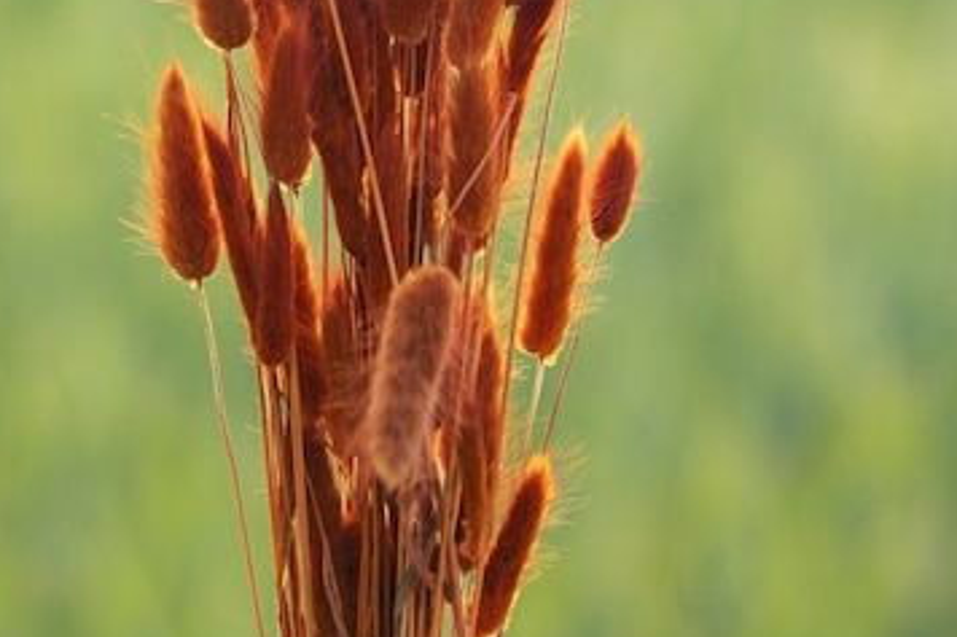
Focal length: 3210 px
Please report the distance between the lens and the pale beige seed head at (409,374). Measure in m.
0.582 m or so.
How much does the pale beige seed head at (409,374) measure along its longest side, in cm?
Around 4.1 cm long.
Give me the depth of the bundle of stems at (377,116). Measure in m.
I'd estimate 0.630 m.
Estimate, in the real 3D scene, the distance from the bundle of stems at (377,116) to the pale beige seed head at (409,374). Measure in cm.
Best guess: 6.6 cm.
